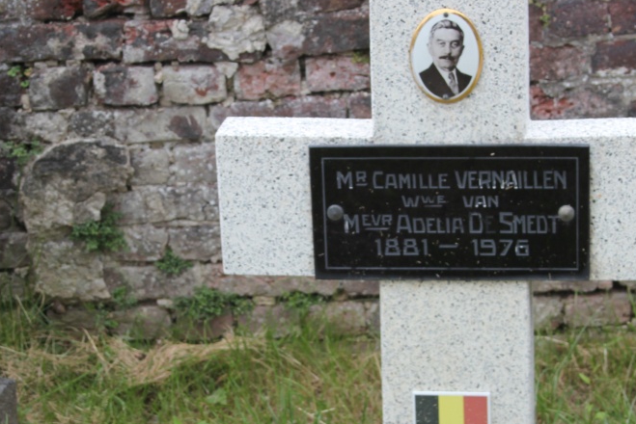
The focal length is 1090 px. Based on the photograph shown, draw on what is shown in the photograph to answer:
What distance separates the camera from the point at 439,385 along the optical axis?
210 cm

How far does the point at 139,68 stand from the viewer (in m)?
2.95

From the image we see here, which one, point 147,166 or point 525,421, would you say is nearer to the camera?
point 525,421

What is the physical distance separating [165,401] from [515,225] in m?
1.15

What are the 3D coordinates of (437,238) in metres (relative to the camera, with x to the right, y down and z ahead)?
(0.22, 0.05, 2.04)

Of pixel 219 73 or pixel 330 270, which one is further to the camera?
pixel 219 73

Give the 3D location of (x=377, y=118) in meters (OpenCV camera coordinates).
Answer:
(0.11, -0.17, 2.02)

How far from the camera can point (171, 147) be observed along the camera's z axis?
3006 millimetres

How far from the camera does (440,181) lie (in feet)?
6.61

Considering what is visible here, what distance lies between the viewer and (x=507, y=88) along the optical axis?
1949 millimetres

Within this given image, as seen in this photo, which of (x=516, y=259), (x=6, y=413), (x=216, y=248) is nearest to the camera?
(x=516, y=259)

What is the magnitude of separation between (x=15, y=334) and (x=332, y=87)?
110cm

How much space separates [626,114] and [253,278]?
109cm

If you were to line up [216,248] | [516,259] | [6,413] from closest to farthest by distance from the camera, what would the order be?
[516,259], [6,413], [216,248]

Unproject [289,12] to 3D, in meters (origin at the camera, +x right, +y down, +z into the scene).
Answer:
(-0.08, -0.52, 2.87)

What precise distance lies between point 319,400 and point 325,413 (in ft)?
0.29

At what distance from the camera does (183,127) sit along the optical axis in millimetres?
2987

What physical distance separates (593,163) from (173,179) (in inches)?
54.4

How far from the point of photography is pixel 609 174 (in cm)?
196

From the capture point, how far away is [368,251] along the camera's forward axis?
6.78 ft

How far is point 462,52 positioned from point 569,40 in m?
0.98

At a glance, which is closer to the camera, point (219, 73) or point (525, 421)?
point (525, 421)

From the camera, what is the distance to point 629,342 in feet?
9.13
